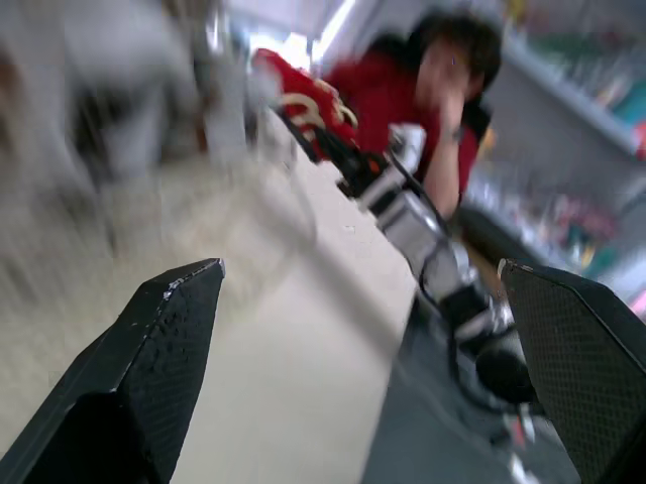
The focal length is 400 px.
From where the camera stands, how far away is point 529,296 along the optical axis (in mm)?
90

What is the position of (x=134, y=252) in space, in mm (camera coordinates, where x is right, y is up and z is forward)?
(-149, -7, 309)

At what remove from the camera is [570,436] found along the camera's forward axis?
0.244 feet

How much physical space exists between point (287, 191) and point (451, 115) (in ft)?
1.743

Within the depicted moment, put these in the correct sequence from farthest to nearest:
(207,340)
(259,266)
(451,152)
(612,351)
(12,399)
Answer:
(451,152) → (259,266) → (12,399) → (207,340) → (612,351)

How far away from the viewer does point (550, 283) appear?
3.24 inches

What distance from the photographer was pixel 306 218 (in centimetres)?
51.9

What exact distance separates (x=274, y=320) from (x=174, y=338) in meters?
0.292

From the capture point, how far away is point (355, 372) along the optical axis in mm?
378

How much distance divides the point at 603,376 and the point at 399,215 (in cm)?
34.0

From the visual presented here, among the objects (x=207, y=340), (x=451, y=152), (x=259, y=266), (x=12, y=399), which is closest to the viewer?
(x=207, y=340)

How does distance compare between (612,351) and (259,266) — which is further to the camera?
(259,266)

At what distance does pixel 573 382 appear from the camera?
73mm

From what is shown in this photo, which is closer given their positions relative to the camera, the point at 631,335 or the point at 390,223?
the point at 631,335

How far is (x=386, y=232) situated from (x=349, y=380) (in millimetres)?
150

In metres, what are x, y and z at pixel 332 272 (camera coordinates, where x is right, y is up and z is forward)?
(0.009, -0.035, 0.468)

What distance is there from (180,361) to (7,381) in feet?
0.667

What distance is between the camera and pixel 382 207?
1.331 ft

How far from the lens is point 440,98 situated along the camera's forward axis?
921 millimetres

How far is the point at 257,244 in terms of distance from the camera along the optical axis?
1.377 ft

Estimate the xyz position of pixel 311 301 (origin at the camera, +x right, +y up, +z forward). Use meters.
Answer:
(-0.014, -0.060, 0.409)

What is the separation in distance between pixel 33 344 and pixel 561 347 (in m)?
0.267

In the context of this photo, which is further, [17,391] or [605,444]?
[17,391]
